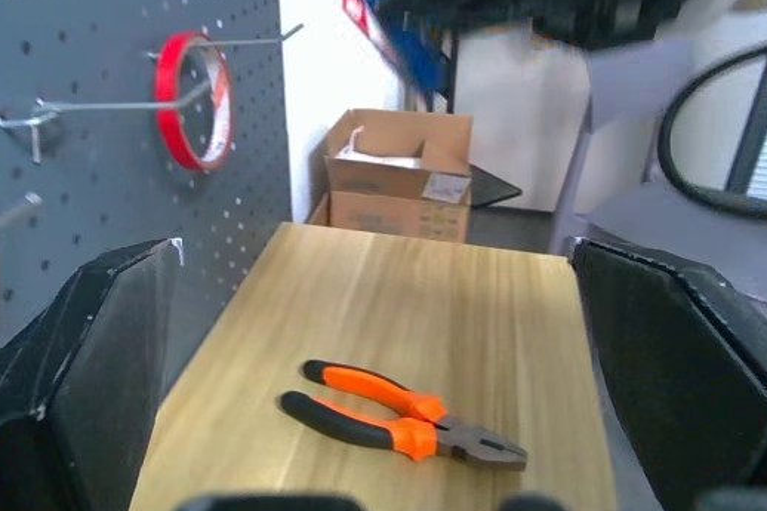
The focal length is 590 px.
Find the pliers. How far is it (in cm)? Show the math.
Position in the image: (425, 431)
Edges: (397, 449), (415, 393)
Apparent size = √((415 - 397)² + (449 - 393)²) = 59 px
True size ≈ 3.8 cm
Distance = focal length × true size / apparent size = 590 × 3.8 / 59 = 38.0 cm
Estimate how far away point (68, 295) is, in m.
0.075
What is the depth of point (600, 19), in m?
0.202
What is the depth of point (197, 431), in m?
0.376
